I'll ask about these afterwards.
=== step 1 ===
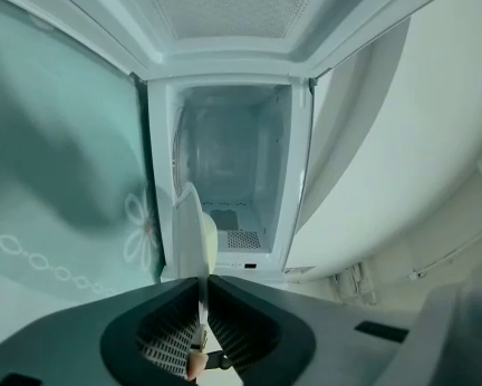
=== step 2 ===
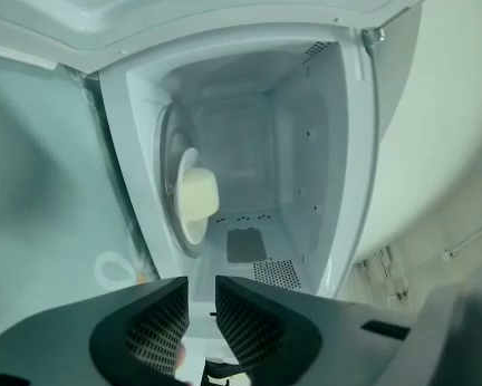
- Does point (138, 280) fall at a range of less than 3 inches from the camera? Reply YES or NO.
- NO.
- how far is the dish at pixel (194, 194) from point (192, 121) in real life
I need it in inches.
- About 8.0 inches.
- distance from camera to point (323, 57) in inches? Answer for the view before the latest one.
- About 5.7 inches.
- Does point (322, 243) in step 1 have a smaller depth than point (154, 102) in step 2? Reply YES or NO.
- NO.
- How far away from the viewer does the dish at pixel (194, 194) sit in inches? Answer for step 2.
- About 7.6 inches.
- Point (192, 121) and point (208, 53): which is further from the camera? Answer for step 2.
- Point (192, 121).
